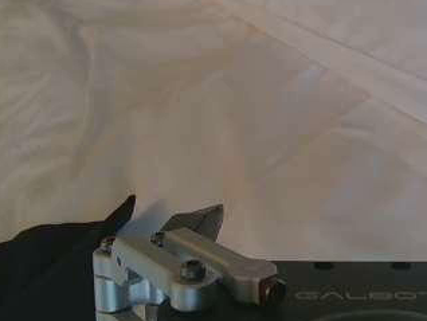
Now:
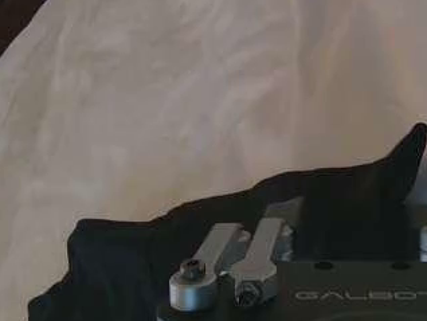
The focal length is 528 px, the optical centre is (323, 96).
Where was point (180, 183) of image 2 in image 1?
out of view
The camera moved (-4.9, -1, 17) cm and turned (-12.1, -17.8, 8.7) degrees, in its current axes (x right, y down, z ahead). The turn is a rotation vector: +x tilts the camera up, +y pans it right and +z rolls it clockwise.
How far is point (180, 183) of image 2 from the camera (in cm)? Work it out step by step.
In image 1: out of view, so can't triangulate
Estimated depth ≈ 38.1 cm
